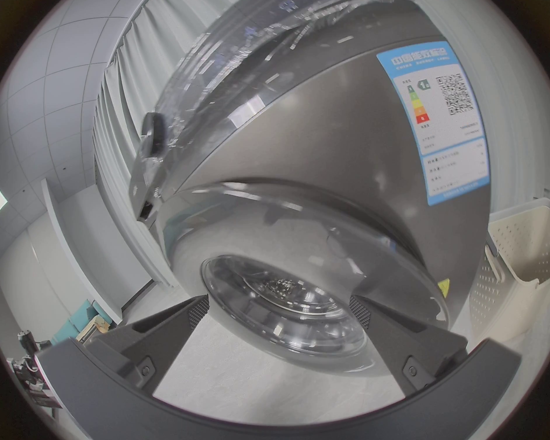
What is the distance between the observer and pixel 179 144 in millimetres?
139

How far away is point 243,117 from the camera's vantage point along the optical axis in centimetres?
10.6

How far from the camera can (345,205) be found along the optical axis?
0.115 meters

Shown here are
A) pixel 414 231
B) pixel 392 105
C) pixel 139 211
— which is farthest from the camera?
pixel 139 211

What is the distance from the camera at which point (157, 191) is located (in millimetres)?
207

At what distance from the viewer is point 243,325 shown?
1.050 ft

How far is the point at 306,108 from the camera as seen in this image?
8.8cm

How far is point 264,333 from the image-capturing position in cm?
32.4

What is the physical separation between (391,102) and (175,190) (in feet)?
0.809

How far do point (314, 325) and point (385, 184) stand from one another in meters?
0.355

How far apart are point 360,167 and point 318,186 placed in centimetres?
3.5

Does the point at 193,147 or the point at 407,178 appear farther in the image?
the point at 193,147

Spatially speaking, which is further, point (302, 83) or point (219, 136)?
point (219, 136)

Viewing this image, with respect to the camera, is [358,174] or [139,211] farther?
[139,211]

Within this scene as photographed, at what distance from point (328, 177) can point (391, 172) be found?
1.83 inches

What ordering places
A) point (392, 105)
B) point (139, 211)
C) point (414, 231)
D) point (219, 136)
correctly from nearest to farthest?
point (392, 105) < point (414, 231) < point (219, 136) < point (139, 211)

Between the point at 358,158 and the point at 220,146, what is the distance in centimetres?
11.6

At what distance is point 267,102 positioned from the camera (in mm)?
95

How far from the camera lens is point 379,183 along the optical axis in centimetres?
9.4

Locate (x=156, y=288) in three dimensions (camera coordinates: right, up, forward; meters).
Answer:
(-2.152, -1.247, 2.181)

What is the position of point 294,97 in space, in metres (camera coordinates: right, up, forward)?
(0.013, 0.085, 0.087)

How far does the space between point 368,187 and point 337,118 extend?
5.3 centimetres

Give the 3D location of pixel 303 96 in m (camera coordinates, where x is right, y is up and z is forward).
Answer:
(0.019, 0.084, 0.085)
